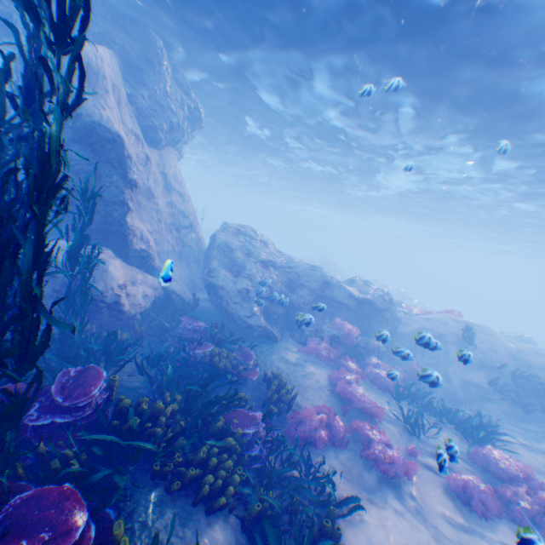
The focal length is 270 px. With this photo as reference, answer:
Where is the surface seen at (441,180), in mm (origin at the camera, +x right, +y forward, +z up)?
(13153, 21203, 7123)

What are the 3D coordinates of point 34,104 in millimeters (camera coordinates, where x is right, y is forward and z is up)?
(-3794, 4344, 2681)

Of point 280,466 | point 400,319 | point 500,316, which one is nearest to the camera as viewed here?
point 280,466

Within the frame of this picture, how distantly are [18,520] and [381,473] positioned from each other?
290 inches

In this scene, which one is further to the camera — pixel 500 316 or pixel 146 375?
pixel 500 316

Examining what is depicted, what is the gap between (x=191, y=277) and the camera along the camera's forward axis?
48.4ft

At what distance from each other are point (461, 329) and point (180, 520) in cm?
1597

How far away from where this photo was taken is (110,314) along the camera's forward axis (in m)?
8.82

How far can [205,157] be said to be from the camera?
3322cm

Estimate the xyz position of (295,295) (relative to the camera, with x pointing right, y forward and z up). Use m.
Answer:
(1.20, 14.00, -1.16)

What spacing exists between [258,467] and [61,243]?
8.83 meters

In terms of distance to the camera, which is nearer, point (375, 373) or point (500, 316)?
point (375, 373)

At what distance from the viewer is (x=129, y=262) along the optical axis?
10664mm

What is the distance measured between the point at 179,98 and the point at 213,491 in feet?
53.1

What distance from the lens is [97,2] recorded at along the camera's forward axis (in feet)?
36.1

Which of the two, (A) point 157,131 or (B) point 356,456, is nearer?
(B) point 356,456

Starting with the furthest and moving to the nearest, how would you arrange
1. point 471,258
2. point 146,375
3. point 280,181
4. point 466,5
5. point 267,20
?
point 471,258
point 280,181
point 267,20
point 466,5
point 146,375

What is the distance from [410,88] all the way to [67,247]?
14.6 m

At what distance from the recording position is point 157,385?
6477mm

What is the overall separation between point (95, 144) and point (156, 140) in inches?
191

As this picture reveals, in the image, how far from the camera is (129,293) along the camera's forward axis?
9.60 meters

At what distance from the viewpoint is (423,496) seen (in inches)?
265

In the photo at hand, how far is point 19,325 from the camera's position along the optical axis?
3.53 metres
